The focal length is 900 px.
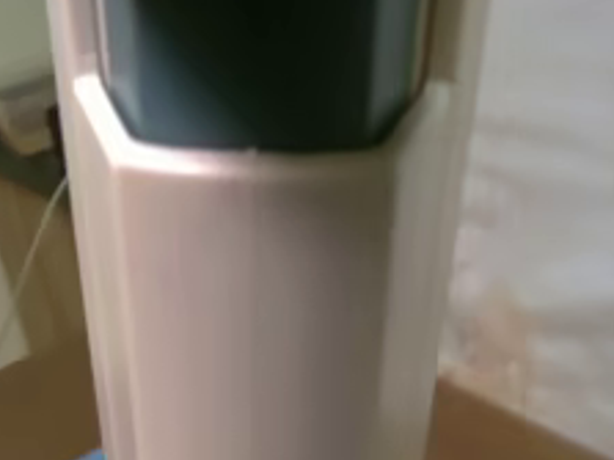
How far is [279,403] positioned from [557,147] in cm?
63.0

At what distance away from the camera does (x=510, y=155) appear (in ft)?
2.269

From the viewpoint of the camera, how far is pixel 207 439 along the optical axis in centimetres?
5.9

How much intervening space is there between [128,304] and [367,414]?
1.7cm

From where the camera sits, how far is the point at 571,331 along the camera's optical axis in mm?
696

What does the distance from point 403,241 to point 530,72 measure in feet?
2.059

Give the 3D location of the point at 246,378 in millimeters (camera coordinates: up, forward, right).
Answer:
(-9, 57, -4)

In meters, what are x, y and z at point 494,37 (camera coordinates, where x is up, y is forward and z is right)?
(0.139, 0.671, 0.134)

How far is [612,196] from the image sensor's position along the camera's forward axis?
2.079ft

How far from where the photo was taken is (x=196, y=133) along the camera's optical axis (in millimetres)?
51

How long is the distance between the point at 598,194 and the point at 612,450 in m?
0.206

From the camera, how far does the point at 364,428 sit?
0.198 ft

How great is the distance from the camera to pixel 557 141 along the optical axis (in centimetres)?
65.6

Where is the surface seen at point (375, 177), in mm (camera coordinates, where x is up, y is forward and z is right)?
(3, 52, 4)

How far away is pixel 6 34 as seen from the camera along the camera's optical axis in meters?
1.675

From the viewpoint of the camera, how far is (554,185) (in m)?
0.670
